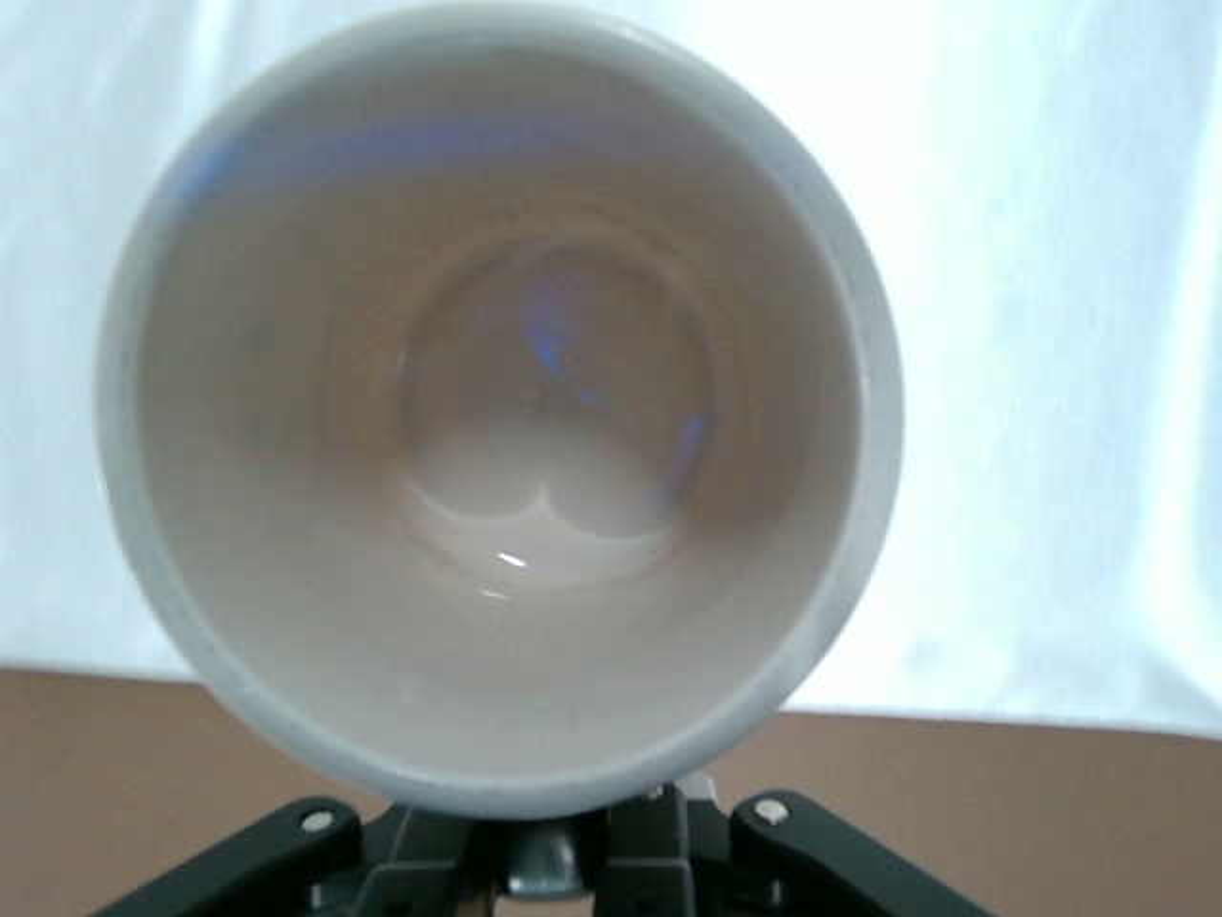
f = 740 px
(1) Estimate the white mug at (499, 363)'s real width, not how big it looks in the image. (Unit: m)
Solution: approximately 0.096 m
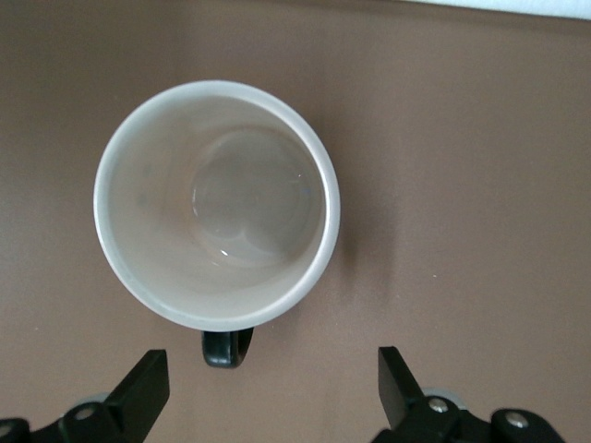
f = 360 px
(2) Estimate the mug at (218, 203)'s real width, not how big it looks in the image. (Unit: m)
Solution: approximately 0.095 m
